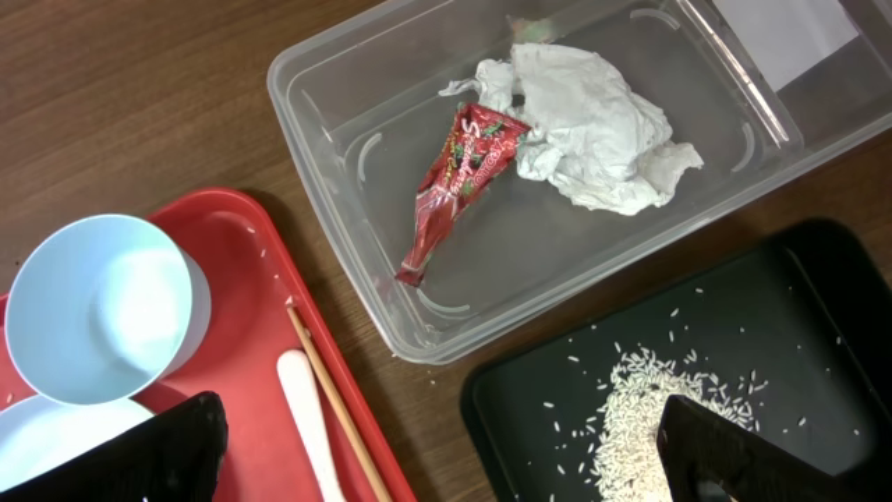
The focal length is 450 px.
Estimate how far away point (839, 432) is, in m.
0.293
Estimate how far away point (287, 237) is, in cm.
33.3
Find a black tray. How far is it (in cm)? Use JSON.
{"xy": [823, 265], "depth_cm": 30.5}
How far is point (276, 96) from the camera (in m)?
0.239
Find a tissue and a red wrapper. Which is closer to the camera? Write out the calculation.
Tissue: at (593, 105), depth ≈ 26.9 cm
Red wrapper: at (453, 188), depth ≈ 31.4 cm
Compare the depths: 26.9 < 31.4
Answer: tissue
